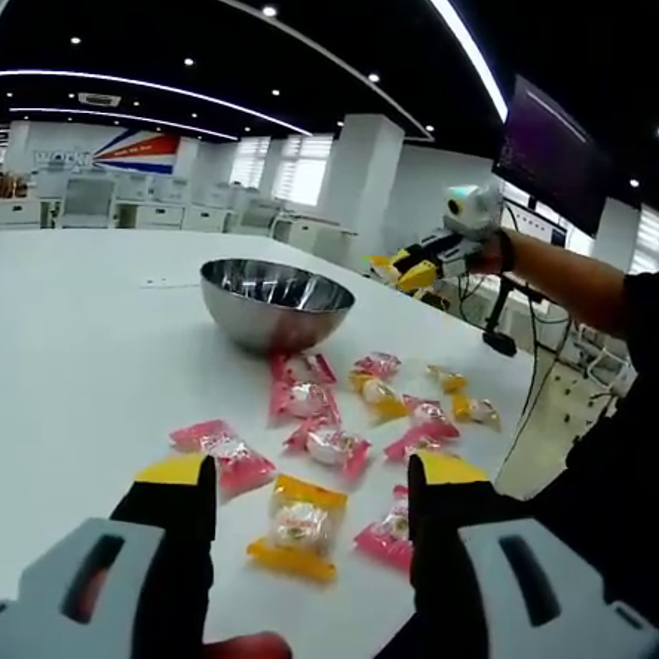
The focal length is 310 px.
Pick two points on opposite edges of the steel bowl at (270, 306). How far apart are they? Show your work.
Real span ≈ 16.2 cm
Opposite edges: (203, 299), (344, 317)
Span in pixels = sqrt((344 - 203)^2 + (317 - 299)^2) = 142 px
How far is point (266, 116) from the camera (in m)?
4.82
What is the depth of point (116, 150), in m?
5.64
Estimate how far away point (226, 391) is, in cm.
30.1
